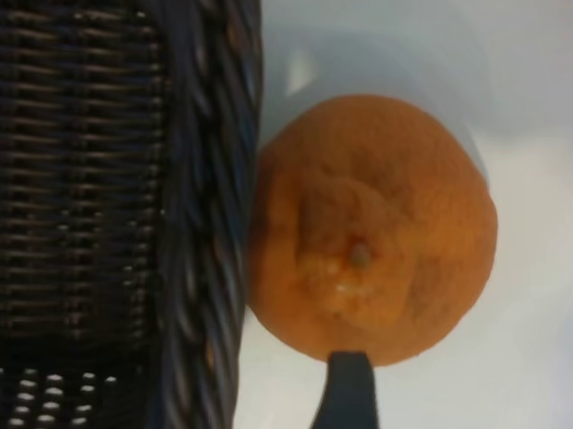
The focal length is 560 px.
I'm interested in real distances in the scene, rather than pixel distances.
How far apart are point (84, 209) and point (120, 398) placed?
0.236 feet

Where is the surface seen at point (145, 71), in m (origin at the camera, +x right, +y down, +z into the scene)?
(-0.052, -0.053, 0.208)

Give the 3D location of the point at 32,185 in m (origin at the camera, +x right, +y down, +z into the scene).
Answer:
(-0.096, -0.011, 0.211)

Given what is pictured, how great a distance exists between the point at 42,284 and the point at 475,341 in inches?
6.35

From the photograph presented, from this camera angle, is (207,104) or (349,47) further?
(349,47)

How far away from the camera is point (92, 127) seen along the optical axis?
20.9cm

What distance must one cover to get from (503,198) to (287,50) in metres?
0.094

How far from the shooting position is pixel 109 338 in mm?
215

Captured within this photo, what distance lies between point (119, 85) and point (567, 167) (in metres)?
0.165

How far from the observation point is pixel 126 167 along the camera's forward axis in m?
0.210

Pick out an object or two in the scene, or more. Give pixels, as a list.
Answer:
- orange (372, 227)

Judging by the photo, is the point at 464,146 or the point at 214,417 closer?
the point at 214,417

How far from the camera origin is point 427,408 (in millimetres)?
199

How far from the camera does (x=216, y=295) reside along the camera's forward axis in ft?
0.415

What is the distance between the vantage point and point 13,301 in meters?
0.214

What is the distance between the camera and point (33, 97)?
8.22 inches

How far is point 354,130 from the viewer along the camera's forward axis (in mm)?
169
